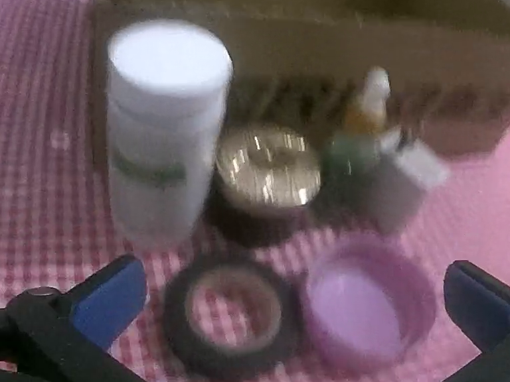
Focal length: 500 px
- If a person has spotted the white jar, is looking rightward in the picture the right advice for finding the purple lid?
- yes
- A tray lid slides in from the camera's right side. Which is hidden last: the white jar or the purple lid?
- the white jar
- If this photo were turned upside down, which would then appear lower in it: the purple lid or the white jar?
- the white jar
